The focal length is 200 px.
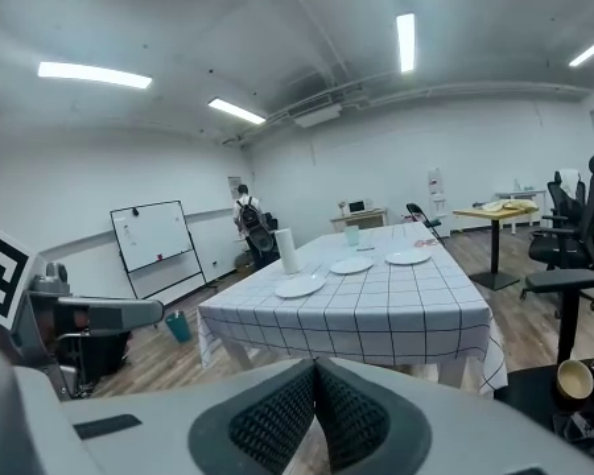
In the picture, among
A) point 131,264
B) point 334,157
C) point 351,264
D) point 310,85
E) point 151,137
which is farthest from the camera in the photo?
point 334,157

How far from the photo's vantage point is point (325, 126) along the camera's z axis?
427.1cm

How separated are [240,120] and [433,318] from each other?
496.6 cm

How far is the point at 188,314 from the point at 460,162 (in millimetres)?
5341

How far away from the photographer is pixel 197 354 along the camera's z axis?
1.599m

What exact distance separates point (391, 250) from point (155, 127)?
14.045 feet

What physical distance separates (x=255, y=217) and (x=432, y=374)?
10.137 ft

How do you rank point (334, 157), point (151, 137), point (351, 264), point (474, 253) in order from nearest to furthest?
point (351, 264) < point (474, 253) < point (151, 137) < point (334, 157)

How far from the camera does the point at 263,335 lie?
20.59 inches

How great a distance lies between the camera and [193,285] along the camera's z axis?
350.5cm

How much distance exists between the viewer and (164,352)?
1.683 meters

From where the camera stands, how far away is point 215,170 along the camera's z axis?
172.10 inches

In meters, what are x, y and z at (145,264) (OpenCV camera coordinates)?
(-2.352, 0.368, 2.733)

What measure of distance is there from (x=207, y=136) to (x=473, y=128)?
17.782ft

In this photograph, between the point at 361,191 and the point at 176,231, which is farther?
the point at 361,191

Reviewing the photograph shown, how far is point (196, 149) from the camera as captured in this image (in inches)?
155.55

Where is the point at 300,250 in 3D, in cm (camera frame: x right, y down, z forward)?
(1.9, 7.7, 124.2)

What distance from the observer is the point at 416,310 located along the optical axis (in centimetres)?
32.6

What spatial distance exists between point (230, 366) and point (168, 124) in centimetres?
396.8

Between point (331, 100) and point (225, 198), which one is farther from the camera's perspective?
point (225, 198)

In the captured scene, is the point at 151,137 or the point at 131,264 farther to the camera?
the point at 151,137

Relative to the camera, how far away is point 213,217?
4211 mm

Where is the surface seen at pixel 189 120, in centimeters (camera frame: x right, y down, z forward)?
(-210.9, -229.0, 346.4)
